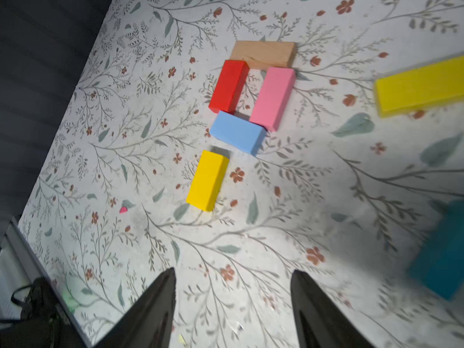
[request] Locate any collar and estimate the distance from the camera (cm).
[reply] No collar in view, so I can't say.
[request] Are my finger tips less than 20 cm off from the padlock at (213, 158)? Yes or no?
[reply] I don't see a padlock.
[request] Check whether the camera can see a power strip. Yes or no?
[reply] no
